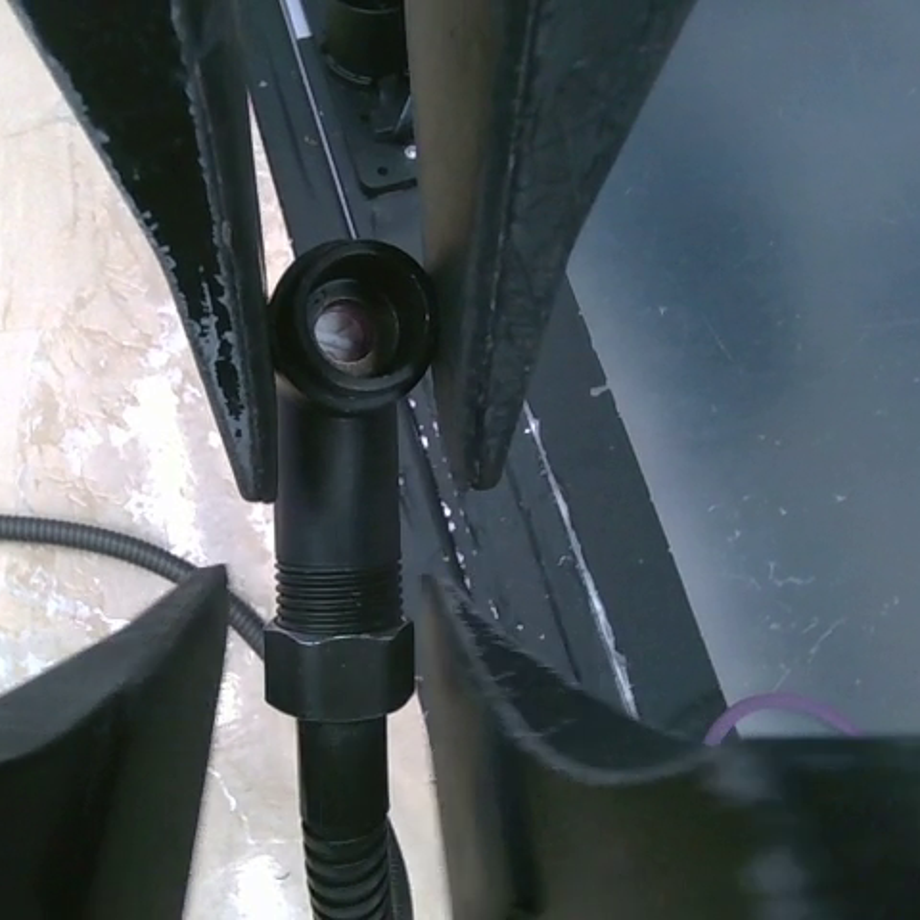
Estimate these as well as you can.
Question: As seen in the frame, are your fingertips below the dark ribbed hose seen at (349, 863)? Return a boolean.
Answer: False

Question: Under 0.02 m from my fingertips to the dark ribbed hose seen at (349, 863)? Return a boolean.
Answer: False

